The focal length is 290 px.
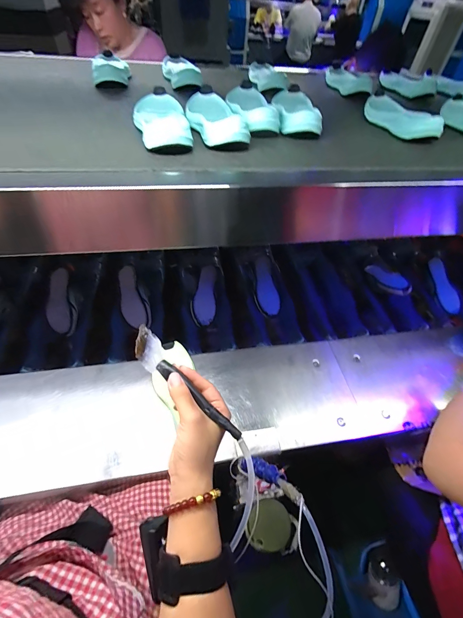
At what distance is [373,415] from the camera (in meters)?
0.632

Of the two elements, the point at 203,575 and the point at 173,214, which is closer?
the point at 203,575

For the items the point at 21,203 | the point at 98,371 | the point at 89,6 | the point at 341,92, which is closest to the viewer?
the point at 21,203

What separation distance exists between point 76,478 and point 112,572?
181 millimetres

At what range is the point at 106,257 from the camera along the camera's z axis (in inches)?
37.34

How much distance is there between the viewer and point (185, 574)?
0.826 feet

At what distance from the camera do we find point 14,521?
1.675 ft

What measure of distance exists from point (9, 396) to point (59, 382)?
0.096 m

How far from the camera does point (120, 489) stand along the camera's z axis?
547mm

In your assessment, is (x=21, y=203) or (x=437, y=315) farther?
(x=437, y=315)

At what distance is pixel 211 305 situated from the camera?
0.815 meters

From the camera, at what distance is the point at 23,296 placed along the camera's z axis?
83.8 centimetres

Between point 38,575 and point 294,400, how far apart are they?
0.487m

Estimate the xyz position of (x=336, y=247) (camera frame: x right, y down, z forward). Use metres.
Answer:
(0.388, -0.228, 1.058)

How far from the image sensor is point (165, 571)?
258 millimetres

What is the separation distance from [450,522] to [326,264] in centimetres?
70.0

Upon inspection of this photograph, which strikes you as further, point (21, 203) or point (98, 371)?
point (98, 371)

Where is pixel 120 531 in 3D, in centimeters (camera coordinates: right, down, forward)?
(-17.1, 34.4, 44.3)

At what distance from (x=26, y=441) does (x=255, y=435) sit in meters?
0.444

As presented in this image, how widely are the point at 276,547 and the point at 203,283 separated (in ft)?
1.995

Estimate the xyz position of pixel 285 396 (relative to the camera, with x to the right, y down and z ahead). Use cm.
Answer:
(12.0, 19.4, 64.0)

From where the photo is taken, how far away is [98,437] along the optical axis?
559mm

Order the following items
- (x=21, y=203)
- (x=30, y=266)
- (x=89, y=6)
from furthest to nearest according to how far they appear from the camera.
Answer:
(x=89, y=6), (x=30, y=266), (x=21, y=203)
